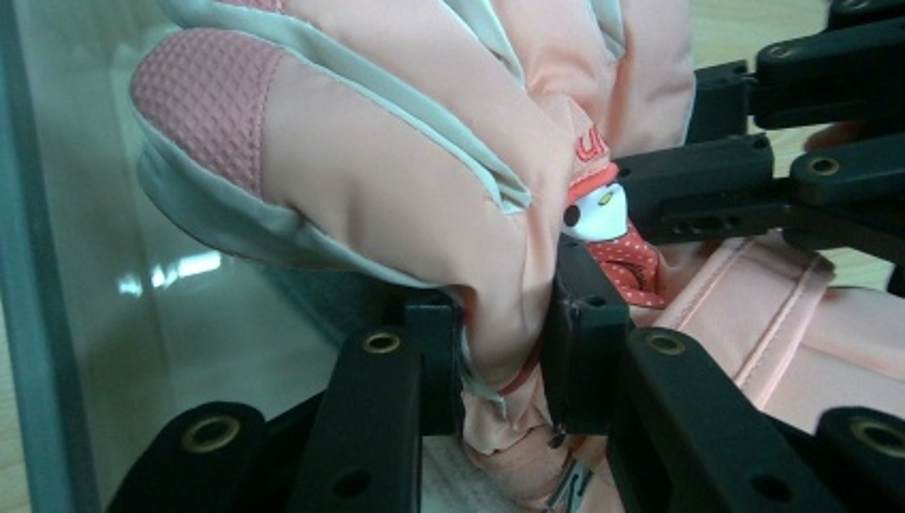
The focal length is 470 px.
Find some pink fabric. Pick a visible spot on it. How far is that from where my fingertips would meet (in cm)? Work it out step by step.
Where the fingertips would meet: pixel (492, 287), depth ~ 11.4 cm
Pink fabric: pixel (201, 75), depth ~ 6.8 cm
Forward = object depth - fingertip depth = 6.8 - 11.4 = -4.6 cm
Right of the fingertips ~ -4.7 cm
Down from the fingertips ~ -3.4 cm
Total distance = sqrt(forward**2 + right**2 + down**2) = sqrt((-4.6)**2 + (-4.7)**2 + (-3.4)**2) = 7.4 cm
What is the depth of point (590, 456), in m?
0.096
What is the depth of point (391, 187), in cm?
7.4
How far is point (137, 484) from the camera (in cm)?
5.1
